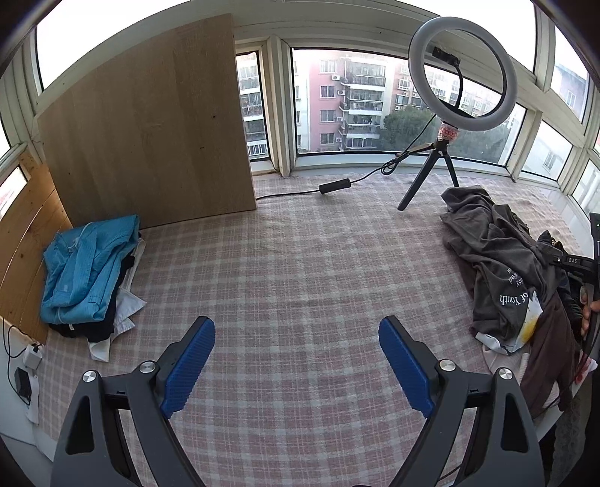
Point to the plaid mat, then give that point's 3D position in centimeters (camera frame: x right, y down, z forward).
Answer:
(292, 269), at (-0.8, 2.7, 37.9)

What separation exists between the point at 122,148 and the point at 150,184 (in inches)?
4.24

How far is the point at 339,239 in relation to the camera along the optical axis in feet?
1.357

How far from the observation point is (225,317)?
1.087 ft

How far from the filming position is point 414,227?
1.398 ft

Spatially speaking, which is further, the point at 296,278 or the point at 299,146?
the point at 299,146

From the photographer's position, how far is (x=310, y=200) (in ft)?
1.594

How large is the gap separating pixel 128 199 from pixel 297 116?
1.448ft

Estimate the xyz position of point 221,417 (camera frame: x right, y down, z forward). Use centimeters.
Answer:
(-10.0, 21.8, 23.7)

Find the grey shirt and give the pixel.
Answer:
(504, 269)

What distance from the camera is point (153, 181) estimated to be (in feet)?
1.297

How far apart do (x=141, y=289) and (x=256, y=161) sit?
0.420 meters

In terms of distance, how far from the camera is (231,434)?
222mm

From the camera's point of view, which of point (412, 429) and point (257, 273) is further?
point (257, 273)

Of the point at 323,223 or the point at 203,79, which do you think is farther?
the point at 323,223

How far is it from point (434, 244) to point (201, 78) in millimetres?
531

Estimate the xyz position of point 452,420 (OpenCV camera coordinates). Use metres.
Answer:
(0.045, 0.048, 0.041)

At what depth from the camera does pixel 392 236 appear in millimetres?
412

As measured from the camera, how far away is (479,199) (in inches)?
15.14
